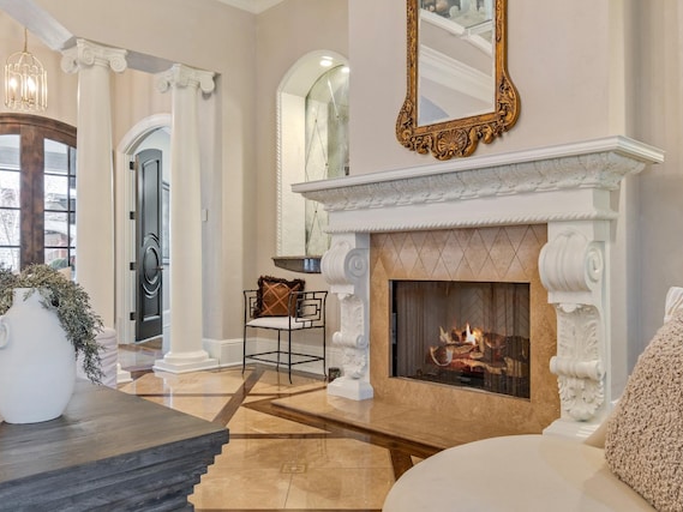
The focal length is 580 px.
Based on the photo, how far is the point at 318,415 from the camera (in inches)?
133

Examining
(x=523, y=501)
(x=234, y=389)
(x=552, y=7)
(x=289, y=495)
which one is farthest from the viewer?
(x=234, y=389)

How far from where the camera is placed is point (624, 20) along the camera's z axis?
9.30 feet

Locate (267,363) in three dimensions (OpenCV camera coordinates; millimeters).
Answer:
(-675, 980, 5236)

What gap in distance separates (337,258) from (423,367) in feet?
2.82

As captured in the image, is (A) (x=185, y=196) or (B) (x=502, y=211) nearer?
(B) (x=502, y=211)

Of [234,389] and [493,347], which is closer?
[493,347]

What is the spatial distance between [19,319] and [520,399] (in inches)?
95.3

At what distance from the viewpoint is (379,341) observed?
12.0ft

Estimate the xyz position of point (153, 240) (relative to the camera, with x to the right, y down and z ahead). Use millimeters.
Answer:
(-2319, -192, 7092)

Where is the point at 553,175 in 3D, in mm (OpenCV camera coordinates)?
(988, -374, 2699)

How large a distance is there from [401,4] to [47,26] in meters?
2.65

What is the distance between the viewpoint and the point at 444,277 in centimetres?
336

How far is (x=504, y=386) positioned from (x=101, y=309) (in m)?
3.02

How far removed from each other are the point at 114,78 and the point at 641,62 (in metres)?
5.87

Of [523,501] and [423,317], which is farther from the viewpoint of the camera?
[423,317]

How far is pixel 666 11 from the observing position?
291 centimetres

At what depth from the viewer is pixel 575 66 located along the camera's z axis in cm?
274

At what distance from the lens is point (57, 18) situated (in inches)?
162

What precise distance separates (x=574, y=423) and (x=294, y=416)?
1570 mm

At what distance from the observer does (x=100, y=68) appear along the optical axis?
445 centimetres

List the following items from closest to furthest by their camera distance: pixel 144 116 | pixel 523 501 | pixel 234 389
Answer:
pixel 523 501 → pixel 234 389 → pixel 144 116

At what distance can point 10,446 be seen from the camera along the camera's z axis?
1.29 meters
